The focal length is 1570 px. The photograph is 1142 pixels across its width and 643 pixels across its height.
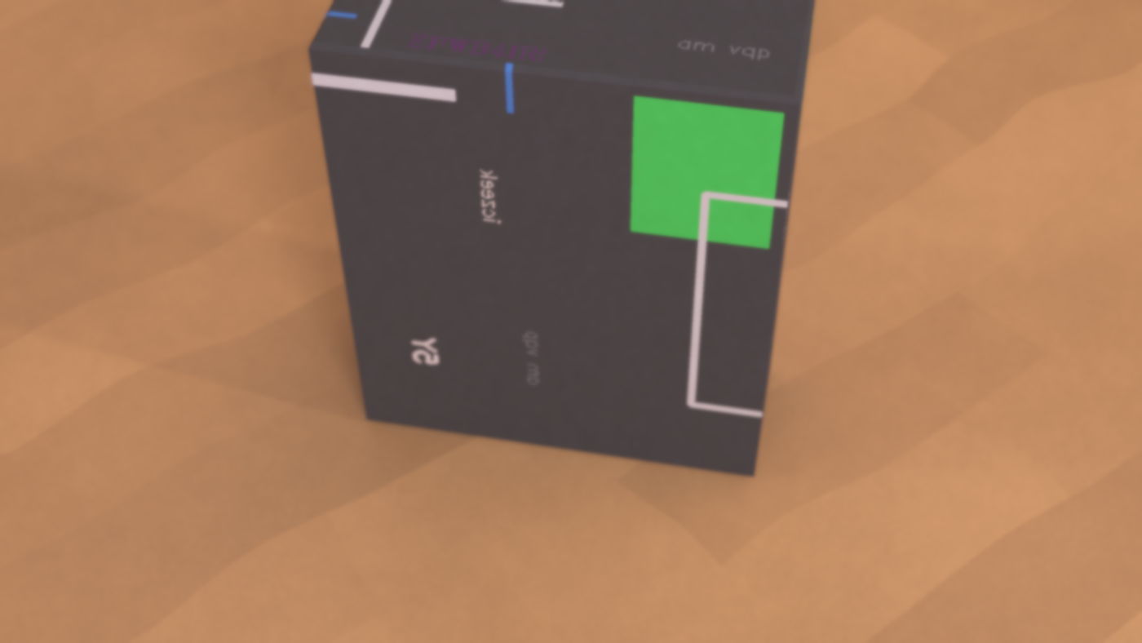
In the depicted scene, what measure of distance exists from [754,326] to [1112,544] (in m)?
0.072

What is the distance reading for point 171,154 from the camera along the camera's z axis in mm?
326

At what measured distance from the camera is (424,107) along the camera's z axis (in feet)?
0.723

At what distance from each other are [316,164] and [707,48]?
0.130 meters

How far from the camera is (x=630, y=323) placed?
9.59 inches

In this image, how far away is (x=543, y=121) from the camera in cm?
21.8

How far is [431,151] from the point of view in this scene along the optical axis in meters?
0.226

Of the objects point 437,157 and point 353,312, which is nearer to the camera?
point 437,157

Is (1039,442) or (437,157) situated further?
(1039,442)

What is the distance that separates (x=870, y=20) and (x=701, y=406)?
0.140m

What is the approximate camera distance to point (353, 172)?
0.232 metres

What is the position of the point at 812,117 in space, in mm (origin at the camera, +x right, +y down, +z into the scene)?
(51, -43, 332)

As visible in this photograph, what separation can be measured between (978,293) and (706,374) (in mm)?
74

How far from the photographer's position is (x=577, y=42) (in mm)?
216

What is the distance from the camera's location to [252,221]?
0.311 m

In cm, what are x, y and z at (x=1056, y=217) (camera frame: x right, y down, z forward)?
(9.6, -2.1, 31.0)

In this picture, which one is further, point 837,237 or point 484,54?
point 837,237
